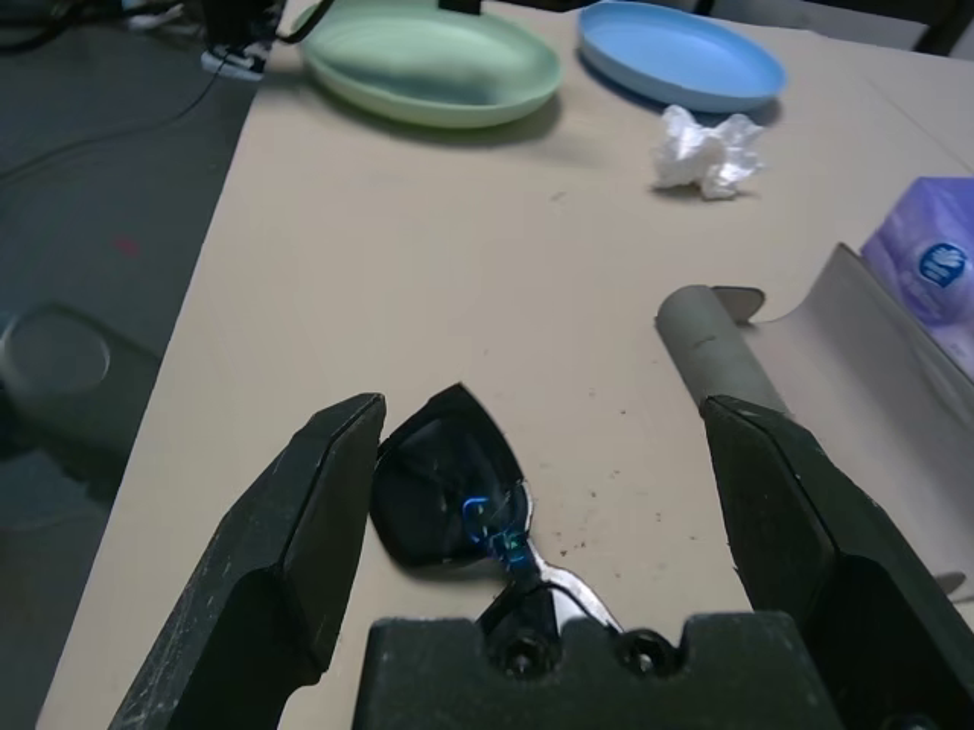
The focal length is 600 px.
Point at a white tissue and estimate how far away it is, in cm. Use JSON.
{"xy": [716, 158], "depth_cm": 36.8}
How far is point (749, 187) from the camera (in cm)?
40.3
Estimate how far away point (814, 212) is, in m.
0.40
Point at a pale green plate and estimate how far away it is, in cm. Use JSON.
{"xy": [420, 64], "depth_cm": 42.6}
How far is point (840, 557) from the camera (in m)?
0.07
